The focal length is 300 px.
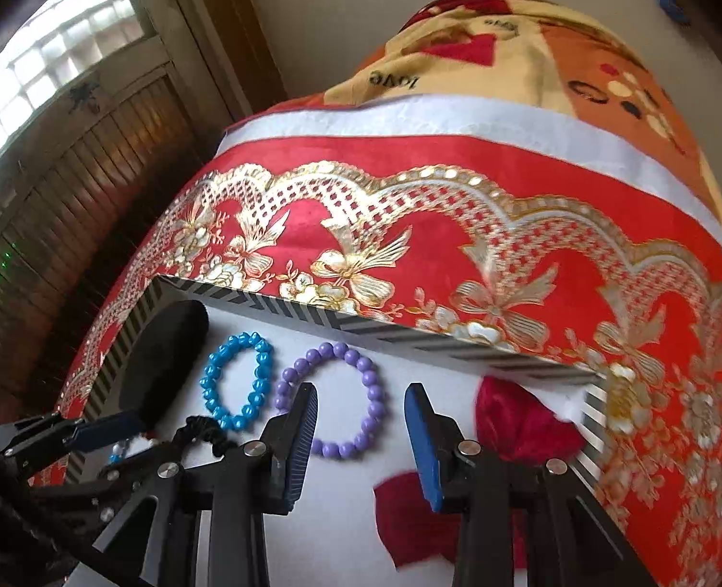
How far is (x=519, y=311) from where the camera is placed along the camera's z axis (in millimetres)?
173

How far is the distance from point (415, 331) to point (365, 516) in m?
0.10

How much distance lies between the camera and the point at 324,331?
6.87 inches

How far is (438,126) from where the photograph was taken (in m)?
0.22

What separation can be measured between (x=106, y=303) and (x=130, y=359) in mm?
200

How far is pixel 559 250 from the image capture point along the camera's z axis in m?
0.17

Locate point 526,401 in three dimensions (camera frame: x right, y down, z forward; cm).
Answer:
(8.6, 5.4, 12.9)

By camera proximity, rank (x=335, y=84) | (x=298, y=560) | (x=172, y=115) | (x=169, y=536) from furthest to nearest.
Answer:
(x=335, y=84) > (x=172, y=115) > (x=298, y=560) > (x=169, y=536)

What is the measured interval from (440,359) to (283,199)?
19.2 cm

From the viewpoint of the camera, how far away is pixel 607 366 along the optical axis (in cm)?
13.6

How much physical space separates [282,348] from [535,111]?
27.6cm

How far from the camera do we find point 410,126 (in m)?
0.23

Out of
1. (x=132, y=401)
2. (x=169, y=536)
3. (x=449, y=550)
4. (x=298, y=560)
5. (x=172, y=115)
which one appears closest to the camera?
(x=169, y=536)

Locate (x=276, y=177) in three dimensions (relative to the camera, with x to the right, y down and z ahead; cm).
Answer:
(-8.2, -11.4, 26.6)

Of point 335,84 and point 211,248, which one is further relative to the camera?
point 335,84

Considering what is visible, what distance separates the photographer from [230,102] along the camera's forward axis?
0.49 metres

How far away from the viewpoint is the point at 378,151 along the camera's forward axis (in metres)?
0.23

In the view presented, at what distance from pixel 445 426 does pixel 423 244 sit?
0.456 ft

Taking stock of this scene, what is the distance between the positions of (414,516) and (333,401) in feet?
0.26

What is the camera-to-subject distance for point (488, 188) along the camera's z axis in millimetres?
191

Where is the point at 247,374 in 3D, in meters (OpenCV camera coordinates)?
(-0.075, 0.053, 0.180)

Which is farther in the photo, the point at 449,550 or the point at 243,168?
the point at 243,168

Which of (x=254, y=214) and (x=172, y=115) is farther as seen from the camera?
(x=172, y=115)
